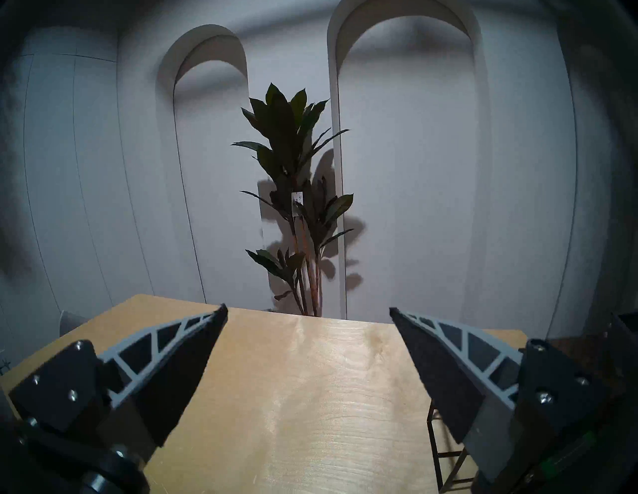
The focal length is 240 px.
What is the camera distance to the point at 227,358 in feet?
1.645

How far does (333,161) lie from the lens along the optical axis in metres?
1.315

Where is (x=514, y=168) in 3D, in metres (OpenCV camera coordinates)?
(0.999, -0.382, 1.057)

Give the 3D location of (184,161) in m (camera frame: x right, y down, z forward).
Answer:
(-1.027, -0.667, 1.835)

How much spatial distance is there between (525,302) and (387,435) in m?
1.412

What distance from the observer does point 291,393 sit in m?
0.408

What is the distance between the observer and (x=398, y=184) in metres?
1.431

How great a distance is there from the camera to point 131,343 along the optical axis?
0.071 m

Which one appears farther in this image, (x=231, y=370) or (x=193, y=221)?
(x=193, y=221)

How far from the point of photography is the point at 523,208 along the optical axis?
1089 millimetres

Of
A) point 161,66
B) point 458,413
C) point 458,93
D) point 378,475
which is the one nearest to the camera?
point 458,413

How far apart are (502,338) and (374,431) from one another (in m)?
0.359

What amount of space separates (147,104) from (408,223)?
2.022 metres

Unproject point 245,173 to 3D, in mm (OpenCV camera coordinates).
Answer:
(-484, -515, 1701)

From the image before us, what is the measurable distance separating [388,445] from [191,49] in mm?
2360

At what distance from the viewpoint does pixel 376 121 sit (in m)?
1.368

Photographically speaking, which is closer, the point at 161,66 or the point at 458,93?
the point at 458,93

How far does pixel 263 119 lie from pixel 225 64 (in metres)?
0.954

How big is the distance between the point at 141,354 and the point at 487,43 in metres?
1.615

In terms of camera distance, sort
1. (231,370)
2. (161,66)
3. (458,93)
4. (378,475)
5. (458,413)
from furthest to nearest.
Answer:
(161,66)
(458,93)
(231,370)
(378,475)
(458,413)

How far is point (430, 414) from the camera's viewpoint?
0.320 meters

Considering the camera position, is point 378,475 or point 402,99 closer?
point 378,475

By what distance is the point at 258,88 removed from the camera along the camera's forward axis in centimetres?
132.4
